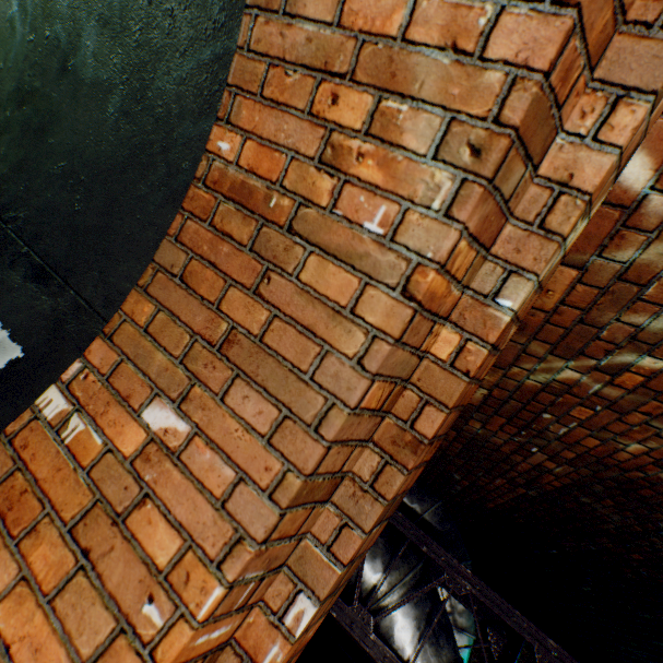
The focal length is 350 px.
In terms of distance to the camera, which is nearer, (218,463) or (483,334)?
(218,463)

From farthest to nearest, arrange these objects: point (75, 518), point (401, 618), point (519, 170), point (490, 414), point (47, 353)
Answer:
point (490, 414) > point (401, 618) > point (47, 353) > point (75, 518) > point (519, 170)

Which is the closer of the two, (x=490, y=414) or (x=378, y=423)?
(x=378, y=423)

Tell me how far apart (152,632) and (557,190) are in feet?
4.05

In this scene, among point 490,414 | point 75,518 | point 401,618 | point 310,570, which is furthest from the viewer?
point 490,414

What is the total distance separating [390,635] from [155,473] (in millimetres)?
2061

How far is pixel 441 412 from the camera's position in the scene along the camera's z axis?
35.6 inches

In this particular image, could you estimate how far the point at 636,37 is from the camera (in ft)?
2.24

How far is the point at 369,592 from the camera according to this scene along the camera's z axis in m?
2.15

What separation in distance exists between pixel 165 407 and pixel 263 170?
0.61 meters

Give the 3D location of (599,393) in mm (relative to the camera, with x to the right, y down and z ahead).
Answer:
(1589, 371, 2071)

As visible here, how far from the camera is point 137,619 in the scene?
66 centimetres

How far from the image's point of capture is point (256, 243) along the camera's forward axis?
84 centimetres

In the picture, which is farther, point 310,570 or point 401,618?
point 401,618

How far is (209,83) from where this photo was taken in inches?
71.2

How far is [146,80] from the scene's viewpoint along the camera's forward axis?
2049 mm

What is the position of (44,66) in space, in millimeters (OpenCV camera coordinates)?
(-2118, -1955, 2596)

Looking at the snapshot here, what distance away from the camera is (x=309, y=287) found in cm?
77

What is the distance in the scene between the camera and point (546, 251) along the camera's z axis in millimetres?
817

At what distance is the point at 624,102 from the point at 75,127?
302cm

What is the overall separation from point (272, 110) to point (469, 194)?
509mm

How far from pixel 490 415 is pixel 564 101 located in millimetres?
2569

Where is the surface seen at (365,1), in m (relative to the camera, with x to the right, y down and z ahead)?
(0.06, -0.63, 0.68)
